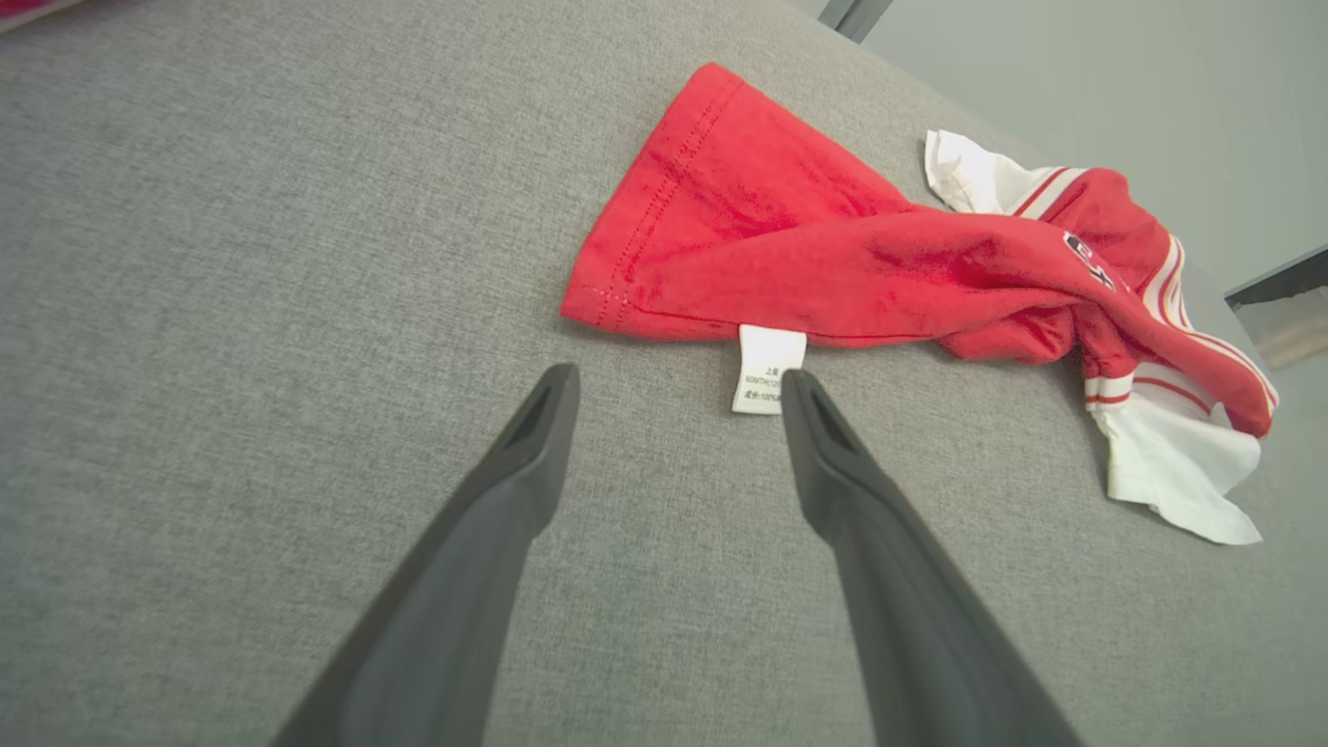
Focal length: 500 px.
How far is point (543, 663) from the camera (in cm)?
13.4
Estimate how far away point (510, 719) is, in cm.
12.9
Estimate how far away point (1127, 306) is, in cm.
22.6
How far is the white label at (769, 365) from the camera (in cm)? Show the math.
Physical size ≈ 2.9 cm
Edges: (765, 413), (773, 329)
Size in the image = √((773 - 765)² + (413 - 329)²) = 84 px
Distance = focal length × physical size / size in the image = 500 × 2.9 / 84 = 17.3 cm
